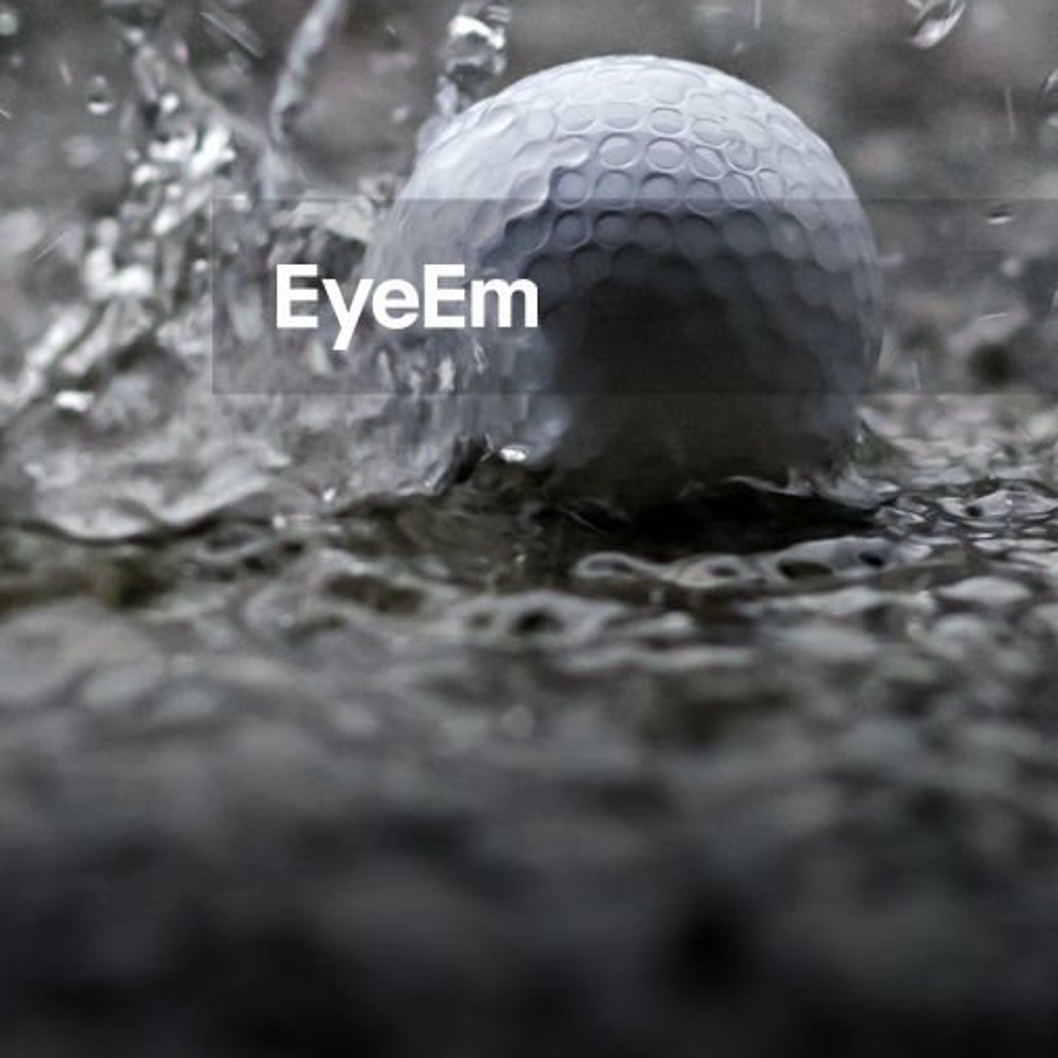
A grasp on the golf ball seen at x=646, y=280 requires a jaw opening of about 4.2 cm.
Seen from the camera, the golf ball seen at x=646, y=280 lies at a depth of 25.9 cm.
